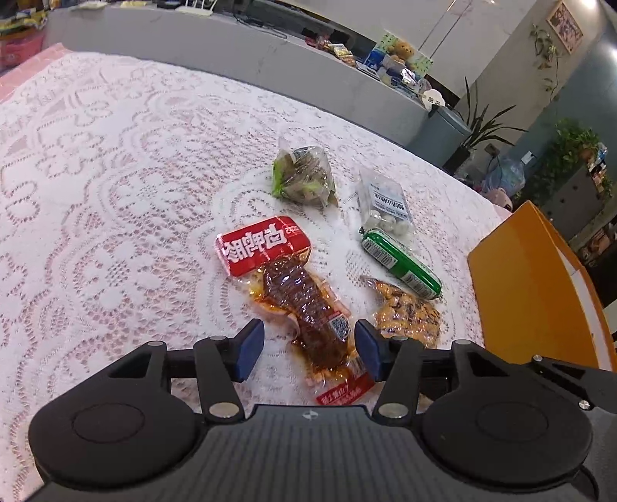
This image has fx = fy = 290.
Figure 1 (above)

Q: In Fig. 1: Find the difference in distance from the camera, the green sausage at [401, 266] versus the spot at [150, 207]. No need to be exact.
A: 58 mm
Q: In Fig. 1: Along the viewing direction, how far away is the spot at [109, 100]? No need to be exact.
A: 226 mm
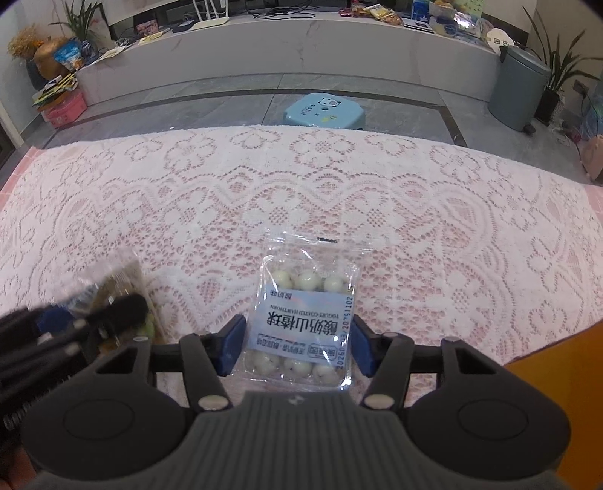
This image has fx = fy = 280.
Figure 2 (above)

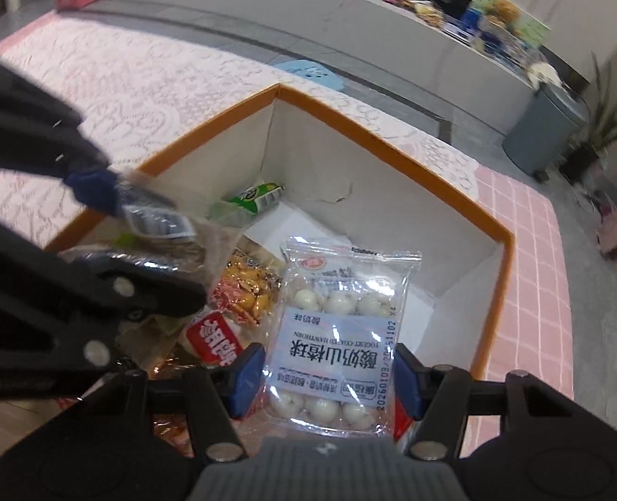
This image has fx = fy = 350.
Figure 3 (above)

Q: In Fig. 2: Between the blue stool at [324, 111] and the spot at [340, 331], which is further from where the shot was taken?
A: the blue stool at [324, 111]
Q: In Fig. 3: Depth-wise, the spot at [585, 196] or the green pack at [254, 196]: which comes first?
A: the green pack at [254, 196]
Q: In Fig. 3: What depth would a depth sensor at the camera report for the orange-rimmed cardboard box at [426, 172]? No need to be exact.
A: 241 mm
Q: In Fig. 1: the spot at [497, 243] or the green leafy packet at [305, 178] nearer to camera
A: the green leafy packet at [305, 178]
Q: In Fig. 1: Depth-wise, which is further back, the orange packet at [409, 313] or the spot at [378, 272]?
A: the spot at [378, 272]
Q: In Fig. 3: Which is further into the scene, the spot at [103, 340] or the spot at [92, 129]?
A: the spot at [92, 129]
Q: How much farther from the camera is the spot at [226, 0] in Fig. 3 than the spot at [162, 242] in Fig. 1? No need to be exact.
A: 1218 mm
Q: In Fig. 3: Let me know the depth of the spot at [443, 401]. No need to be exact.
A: 71 mm
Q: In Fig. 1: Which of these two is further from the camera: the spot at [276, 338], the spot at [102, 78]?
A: the spot at [102, 78]
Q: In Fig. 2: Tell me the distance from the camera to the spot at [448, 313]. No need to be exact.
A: 173 mm
